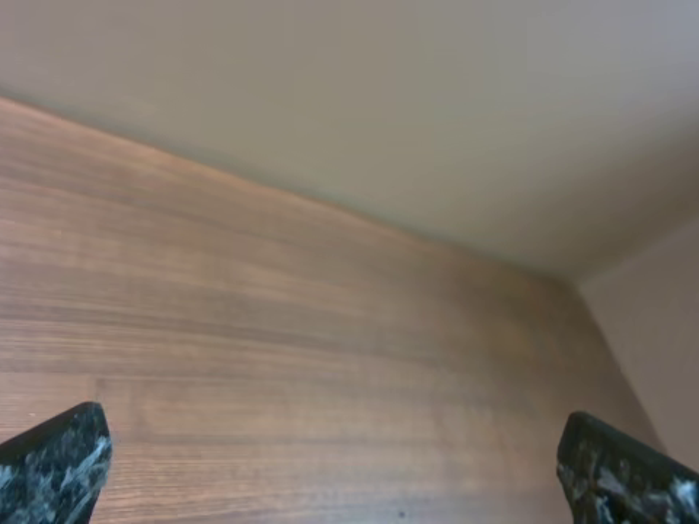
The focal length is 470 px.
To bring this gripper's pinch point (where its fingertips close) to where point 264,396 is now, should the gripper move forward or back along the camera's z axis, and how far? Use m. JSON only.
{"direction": "forward", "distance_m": 0.339}

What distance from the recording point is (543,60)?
0.559 meters

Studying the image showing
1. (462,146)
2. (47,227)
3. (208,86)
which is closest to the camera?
(47,227)

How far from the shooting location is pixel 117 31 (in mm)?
439

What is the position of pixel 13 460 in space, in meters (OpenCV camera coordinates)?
(-0.049, 0.029, 0.067)

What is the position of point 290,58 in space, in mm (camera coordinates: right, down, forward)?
(-63, -215, 499)

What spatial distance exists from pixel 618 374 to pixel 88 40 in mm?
986

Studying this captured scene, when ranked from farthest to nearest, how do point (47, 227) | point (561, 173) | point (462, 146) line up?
point (561, 173), point (462, 146), point (47, 227)

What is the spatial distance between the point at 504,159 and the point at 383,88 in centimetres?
23.5

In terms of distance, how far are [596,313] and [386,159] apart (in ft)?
2.064

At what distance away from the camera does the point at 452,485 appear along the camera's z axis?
1.654ft

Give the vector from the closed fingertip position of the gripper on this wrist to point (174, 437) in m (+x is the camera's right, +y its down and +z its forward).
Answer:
(-0.135, 0.104, 0.271)

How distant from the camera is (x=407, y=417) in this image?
0.522 metres

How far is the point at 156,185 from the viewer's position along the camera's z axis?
1.644 feet

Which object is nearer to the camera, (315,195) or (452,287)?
(315,195)

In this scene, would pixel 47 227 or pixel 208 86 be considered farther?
pixel 208 86

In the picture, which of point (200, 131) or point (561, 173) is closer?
point (200, 131)

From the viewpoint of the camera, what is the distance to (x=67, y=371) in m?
0.348

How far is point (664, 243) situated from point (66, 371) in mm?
994

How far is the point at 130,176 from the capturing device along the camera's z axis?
48.8 cm

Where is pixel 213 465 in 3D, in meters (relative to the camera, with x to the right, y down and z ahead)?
(-0.108, 0.161, 0.372)

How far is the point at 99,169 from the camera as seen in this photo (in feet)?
1.542

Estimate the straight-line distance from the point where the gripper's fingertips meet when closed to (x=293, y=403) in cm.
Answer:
37.0

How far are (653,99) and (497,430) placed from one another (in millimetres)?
489

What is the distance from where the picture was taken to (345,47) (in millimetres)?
500

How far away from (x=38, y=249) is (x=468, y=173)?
54.4 cm

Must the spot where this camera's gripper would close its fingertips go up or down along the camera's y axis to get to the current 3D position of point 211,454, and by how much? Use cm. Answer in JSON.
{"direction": "down", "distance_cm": 12.1}
